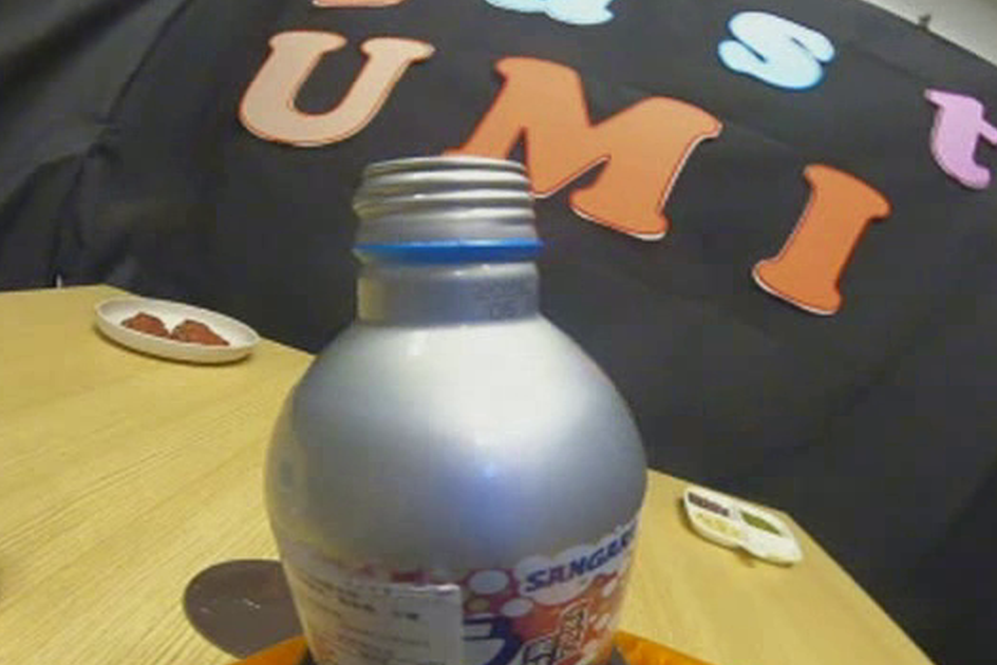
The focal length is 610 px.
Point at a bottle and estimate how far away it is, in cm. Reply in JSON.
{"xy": [458, 464], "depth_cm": 8.7}
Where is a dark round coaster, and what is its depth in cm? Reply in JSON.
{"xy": [240, 603], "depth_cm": 29.9}
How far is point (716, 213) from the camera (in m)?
0.822
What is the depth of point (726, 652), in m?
0.411
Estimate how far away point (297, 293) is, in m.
0.998
